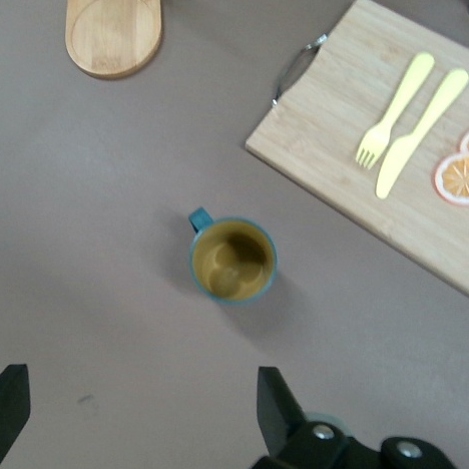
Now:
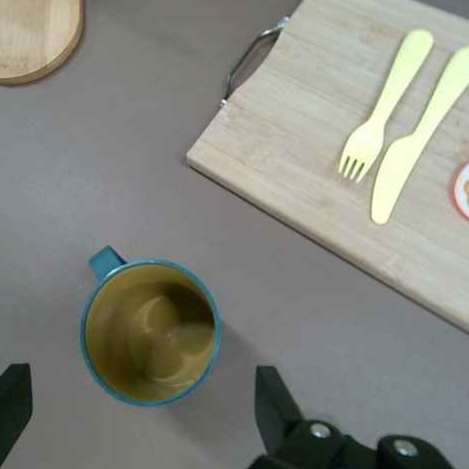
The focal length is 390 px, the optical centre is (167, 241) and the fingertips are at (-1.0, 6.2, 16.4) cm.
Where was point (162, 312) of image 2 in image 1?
[225, 254]
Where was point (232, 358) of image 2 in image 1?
[274, 286]
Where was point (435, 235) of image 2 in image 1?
[418, 207]
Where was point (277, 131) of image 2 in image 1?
[313, 128]
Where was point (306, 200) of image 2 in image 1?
[330, 179]
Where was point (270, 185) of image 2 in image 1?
[305, 168]
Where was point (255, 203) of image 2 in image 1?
[294, 180]
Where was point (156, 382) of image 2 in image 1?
[222, 299]
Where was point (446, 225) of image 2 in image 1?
[426, 201]
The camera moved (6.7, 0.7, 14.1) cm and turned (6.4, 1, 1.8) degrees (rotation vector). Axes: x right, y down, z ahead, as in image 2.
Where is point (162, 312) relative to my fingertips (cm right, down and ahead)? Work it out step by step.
Same point in image 1: (225, 254)
Lens distortion: small
Without the rotation = (225, 254) rotated by (-6.4, -1, -1.8) degrees = (220, 296)
Parallax in x = 220 − 162 = 58 px
Pixels from centre = 220 − 167 = 53 px
Depth = (focal length × move right − pixels from centre × move ahead) ÷ parallax = (390 × 6.7 − 53 × 14.1) ÷ 58 = (2613 − 747.3) ÷ 58 = 1865.7 ÷ 58 = 32.2 cm
Right of the camera = (x − centre x) × depth ÷ focal length = (162 − 167) × 32.2 ÷ 390 = -0.4 cm
Down from the camera = (y − centre y) × depth ÷ focal length = (312 − 241) × 32.2 ÷ 390 = 5.9 cm
Offset = (right, down, depth) − fingertips = (-0.4, 5.9, 32.2) − (-1.0, 6.2, 16.4) = (0.6, -0.3, 15.8) cm
Between the fingers? no
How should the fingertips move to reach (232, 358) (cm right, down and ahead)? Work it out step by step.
Same point in image 1: (274, 286)
Lens distortion: small
Without the rotation = (274, 286) rotated by (-6.4, -1, -1.8) degrees = (271, 327)
Parallax in x = 271 − 232 = 39 px
Pixels from centre = 271 − 167 = 104 px
Depth = (focal length × move right − pixels from centre × move ahead) ÷ parallax = (390 × 6.7 − 104 × 14.1) ÷ 39 = (2613 − 1466.4) ÷ 39 = 1146.6 ÷ 39 = 29.4 cm
Right of the camera = (x − centre x) × depth ÷ focal length = (232 − 167) × 29.4 ÷ 390 = 4.9 cm
Down from the camera = (y − centre y) × depth ÷ focal length = (358 − 241) × 29.4 ÷ 390 = 8.8 cm
Offset = (right, down, depth) − fingertips = (4.9, 8.8, 29.4) − (-1.0, 6.2, 16.4) = (5.9, 2.6, 13.0) cm
Between the fingers? no
